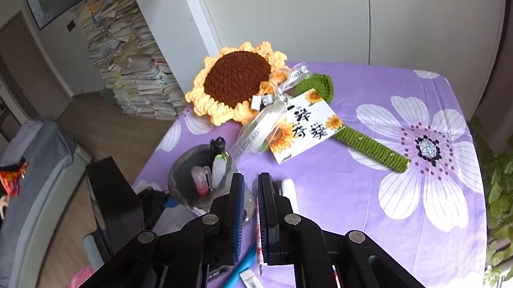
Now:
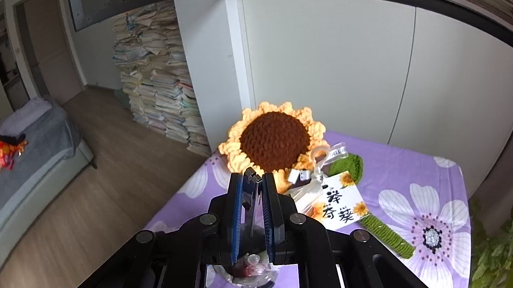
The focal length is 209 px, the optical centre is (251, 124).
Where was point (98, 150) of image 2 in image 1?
[96, 151]
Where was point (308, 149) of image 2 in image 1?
[270, 77]
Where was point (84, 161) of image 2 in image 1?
[84, 164]
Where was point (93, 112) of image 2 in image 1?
[85, 118]
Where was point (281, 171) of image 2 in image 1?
[245, 103]
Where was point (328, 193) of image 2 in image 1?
[296, 113]
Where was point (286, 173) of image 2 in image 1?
[250, 103]
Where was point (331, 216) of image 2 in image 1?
[303, 135]
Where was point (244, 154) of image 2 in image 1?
[208, 96]
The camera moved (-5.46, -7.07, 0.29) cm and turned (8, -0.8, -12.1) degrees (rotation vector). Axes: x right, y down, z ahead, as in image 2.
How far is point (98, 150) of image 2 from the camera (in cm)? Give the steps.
Match in image 1: (96, 151)
Lens distortion: too large to triangulate
Depth ≈ 135.0 cm
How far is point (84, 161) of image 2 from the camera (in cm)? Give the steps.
Match in image 1: (84, 164)
Lens distortion: too large to triangulate
Depth ≈ 108.3 cm
